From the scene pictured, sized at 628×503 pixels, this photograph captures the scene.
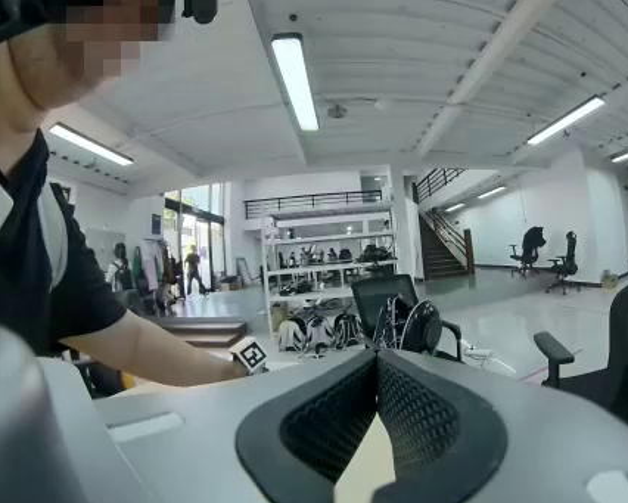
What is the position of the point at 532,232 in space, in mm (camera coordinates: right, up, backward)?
(4463, 379, -3158)

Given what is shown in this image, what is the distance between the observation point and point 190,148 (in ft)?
10.367

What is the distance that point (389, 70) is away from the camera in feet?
5.562

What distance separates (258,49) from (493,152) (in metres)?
4.200

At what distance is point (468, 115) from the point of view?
7.176 feet

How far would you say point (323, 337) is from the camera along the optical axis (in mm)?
2793

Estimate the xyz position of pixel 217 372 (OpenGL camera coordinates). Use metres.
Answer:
(-0.247, -0.291, -0.518)

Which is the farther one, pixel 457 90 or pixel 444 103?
pixel 444 103

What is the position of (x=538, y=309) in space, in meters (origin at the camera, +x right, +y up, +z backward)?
(3.357, -0.962, -2.241)

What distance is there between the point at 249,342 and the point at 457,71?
8.930 feet

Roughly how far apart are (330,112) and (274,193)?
3.768 m

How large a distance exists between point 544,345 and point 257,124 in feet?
11.063

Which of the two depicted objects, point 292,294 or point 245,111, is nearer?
point 245,111

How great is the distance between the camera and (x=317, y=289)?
3.510 meters

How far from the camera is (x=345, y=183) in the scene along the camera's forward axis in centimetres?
538.0

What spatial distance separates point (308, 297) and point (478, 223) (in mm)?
4659

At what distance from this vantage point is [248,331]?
3832 millimetres

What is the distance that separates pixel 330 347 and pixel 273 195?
401.4 centimetres

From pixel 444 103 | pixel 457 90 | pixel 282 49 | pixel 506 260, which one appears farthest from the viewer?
pixel 506 260

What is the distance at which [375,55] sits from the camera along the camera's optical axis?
1.539 metres

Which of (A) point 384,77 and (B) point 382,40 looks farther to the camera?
(A) point 384,77

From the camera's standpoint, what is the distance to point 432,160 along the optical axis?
336.1 cm

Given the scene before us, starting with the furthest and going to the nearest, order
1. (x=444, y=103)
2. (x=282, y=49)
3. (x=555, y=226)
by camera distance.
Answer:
(x=555, y=226), (x=444, y=103), (x=282, y=49)
